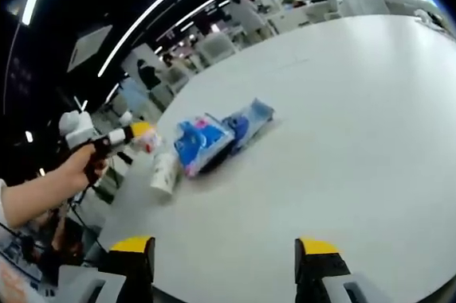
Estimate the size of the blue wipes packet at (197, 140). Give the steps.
True size ≈ 10.7 cm
Edge pixels: (179, 157), (218, 121)
Size in the image = √((218 − 179)² + (157 − 121)²) = 53 px
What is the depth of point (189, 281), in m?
0.187
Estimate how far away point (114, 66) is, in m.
3.713
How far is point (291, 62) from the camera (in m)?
0.431
